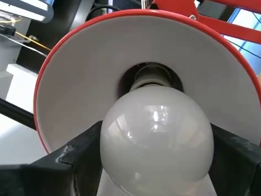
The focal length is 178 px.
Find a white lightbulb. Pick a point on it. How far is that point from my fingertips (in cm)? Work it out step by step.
Where the fingertips would meet: at (153, 128), depth: about 10.9 cm
White lightbulb: at (158, 138), depth: about 7.4 cm
Ahead = object depth - fingertip depth = 7.4 - 10.9 = -3.5 cm
Right of the fingertips: about -0.1 cm
Down from the fingertips: about -0.2 cm
Straight-line distance = sqrt(ahead^2 + right^2 + down^2) = sqrt((-3.5)^2 + (-0.1)^2 + (-0.2)^2) = 3.5 cm
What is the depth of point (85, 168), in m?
0.070
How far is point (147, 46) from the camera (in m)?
0.106
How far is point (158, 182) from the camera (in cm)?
7.3
